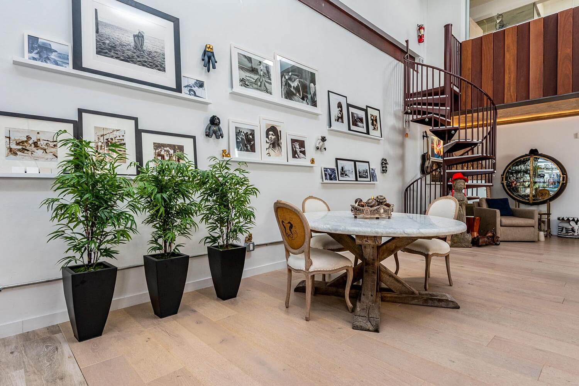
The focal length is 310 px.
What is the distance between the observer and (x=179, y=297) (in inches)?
91.4

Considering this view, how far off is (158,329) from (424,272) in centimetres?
278

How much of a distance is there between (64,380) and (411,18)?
7653 millimetres

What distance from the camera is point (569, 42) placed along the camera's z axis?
17.3 feet

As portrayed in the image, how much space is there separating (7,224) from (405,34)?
22.4ft

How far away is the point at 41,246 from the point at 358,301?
230 centimetres

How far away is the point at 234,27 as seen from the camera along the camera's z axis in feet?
10.8

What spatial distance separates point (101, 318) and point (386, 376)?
1739mm

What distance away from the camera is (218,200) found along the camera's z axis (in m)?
2.62

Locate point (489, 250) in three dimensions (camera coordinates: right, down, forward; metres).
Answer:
(3.15, 0.90, 4.82)

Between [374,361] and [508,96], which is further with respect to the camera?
[508,96]

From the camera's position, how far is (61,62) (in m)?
2.23

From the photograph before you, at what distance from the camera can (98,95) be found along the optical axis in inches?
94.9

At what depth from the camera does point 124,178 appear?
6.66 ft

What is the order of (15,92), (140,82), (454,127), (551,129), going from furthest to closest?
(551,129) → (454,127) → (140,82) → (15,92)

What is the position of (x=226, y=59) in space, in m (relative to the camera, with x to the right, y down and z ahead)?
(-0.67, -1.40, 3.21)

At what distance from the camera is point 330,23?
4.54 m

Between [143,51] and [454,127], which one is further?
[454,127]

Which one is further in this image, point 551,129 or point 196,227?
point 551,129

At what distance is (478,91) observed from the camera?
19.6ft

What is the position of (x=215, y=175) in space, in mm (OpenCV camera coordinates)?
(-643, -155, 2680)

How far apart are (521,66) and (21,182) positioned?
755 cm

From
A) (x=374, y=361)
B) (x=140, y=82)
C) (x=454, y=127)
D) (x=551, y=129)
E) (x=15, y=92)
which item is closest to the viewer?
(x=374, y=361)
